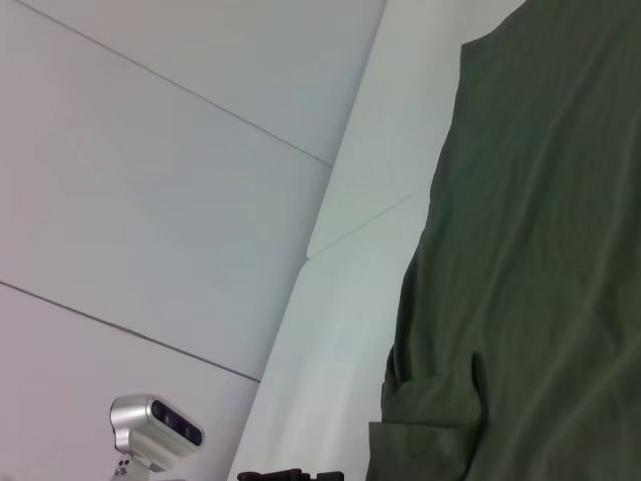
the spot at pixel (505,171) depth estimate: 50.9 cm.
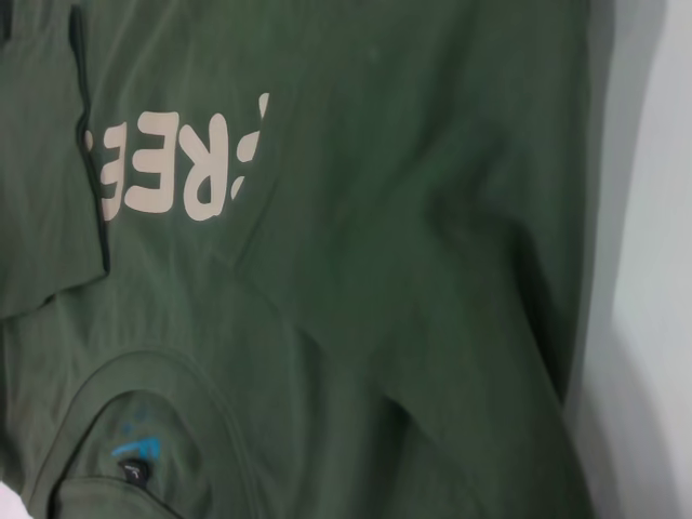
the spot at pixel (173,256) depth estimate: 33.1 cm.
